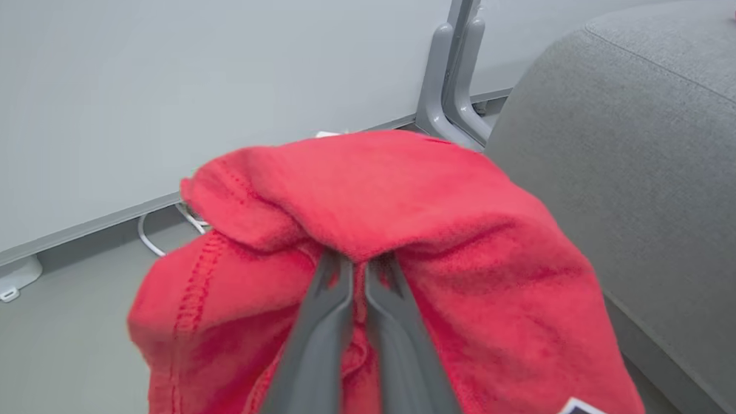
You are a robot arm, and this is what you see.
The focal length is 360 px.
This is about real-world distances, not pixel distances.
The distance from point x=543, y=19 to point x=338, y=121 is 50 centimeters.
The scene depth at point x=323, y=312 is 7 centimeters.
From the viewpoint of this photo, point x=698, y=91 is 30 centimeters away.
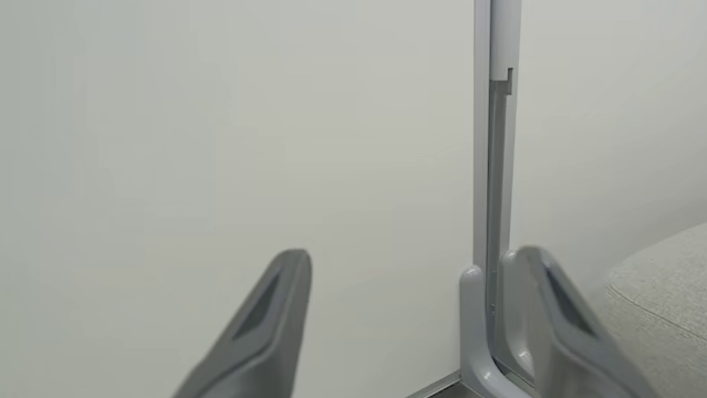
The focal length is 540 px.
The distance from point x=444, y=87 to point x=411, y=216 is 16 centimeters.
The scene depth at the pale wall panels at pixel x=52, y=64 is 46 centimeters.
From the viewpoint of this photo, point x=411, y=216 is 67 centimeters away.
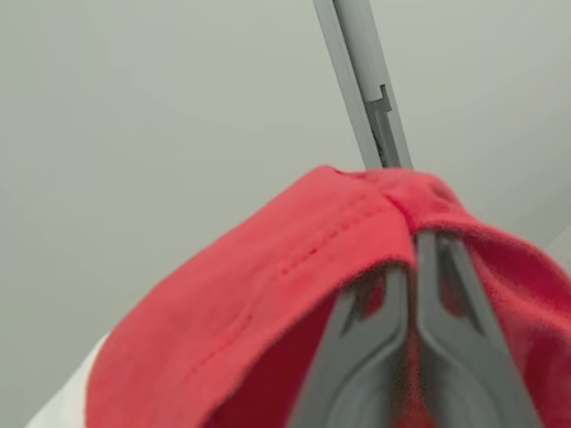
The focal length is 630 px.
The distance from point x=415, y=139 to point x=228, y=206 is 27 centimeters.
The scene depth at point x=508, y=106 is 88 centimeters.
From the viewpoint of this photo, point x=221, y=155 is 66 centimeters away.
